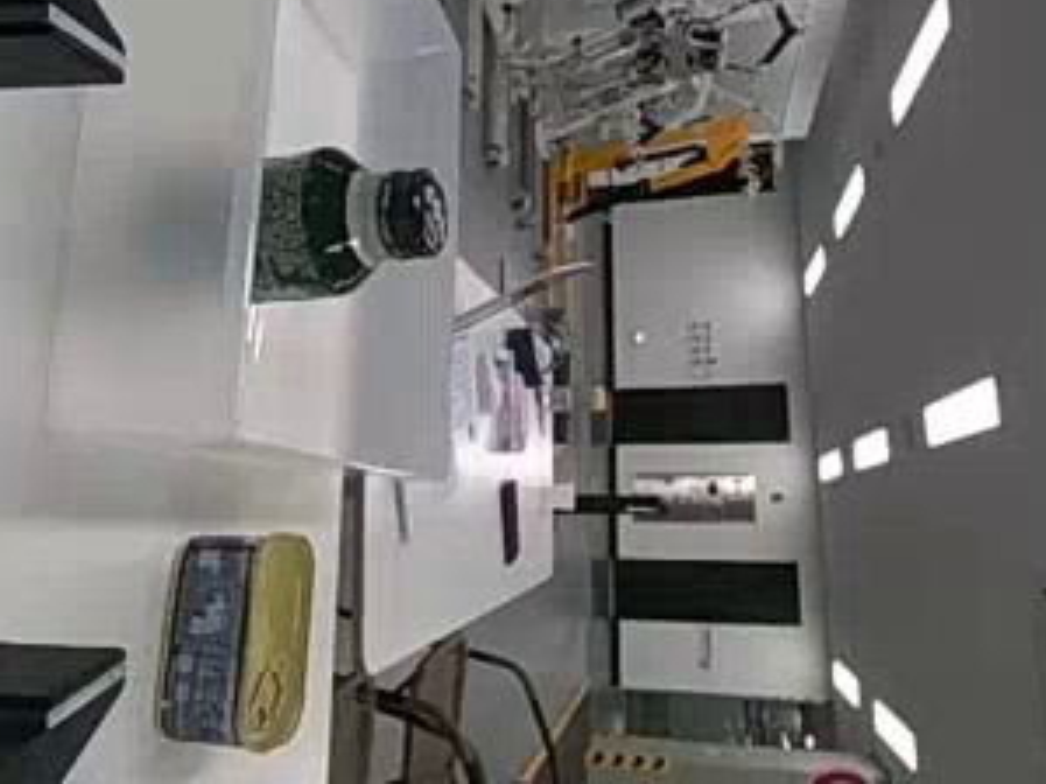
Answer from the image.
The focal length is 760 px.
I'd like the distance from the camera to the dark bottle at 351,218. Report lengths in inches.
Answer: 12.3 in
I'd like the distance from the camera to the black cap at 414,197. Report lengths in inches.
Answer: 12.3 in
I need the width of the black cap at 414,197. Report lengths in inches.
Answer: 1.2 in
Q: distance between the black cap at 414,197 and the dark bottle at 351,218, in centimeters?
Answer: 2.7 cm
